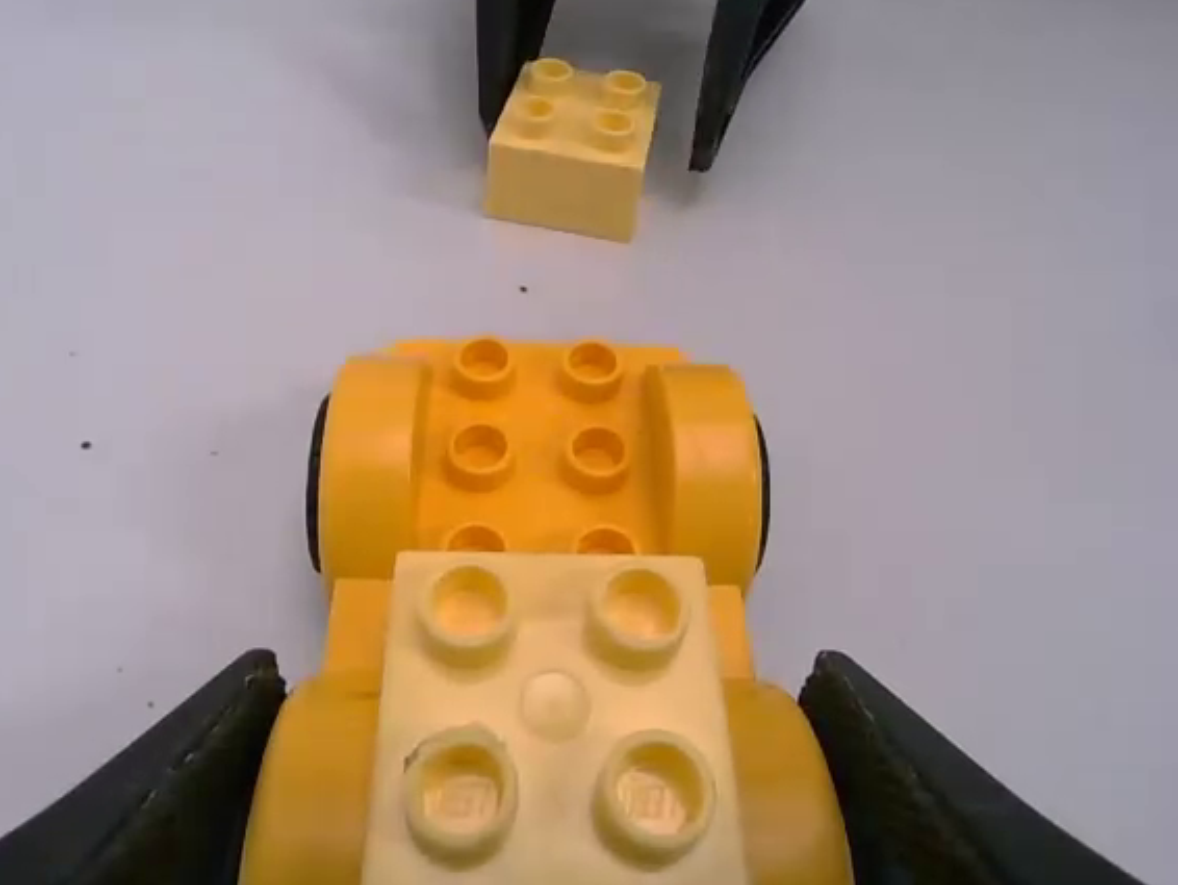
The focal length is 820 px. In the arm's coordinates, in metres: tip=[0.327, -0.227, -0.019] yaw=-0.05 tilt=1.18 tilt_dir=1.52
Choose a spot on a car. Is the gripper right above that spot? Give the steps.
Car: pixel (538, 430)
Where the gripper would land: (533, 700)
Error right in the image ≈ 0.001 m
Error up in the image ≈ 0.039 m
Image right, in the arm's axes = (cos(yaw), sin(yaw)) = (cos(-0.05), sin(-0.05)) = (0.999, -0.050)
Image up, in the arm's axes = (-sin(yaw), cos(yaw)) = (0.050, 0.999)
Move = error right × image right + error up × image up = 0.001 × (0.999, -0.050) + 0.039 × (0.050, 0.999) = (0.003, 0.039) m
New position = tip + move = (0.327, -0.227) + (0.003, 0.039) = (0.330, -0.188) m
Distance to move = √(0.003² + 0.039²) = 0.039 m
Lined up (within 0.02 m)? 0.039 ≥ 0.02, so no
